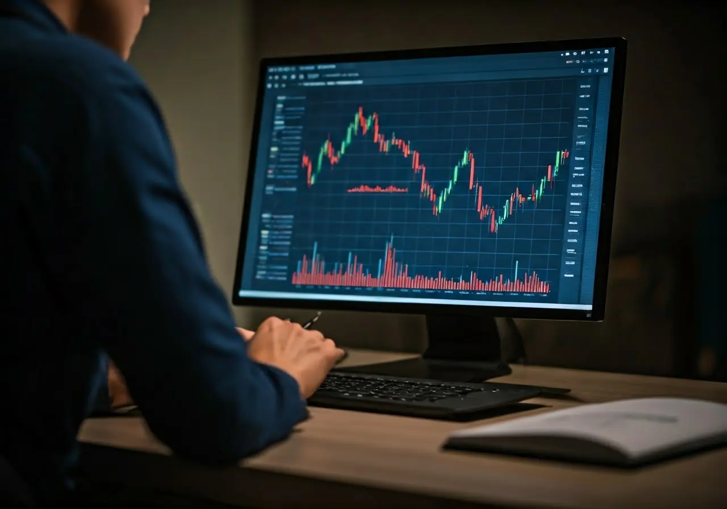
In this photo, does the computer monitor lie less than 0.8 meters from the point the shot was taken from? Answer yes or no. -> no
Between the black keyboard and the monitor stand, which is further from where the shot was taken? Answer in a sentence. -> The monitor stand is deeper.
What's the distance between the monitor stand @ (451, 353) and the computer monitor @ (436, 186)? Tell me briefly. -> Just about 0.24 meters.
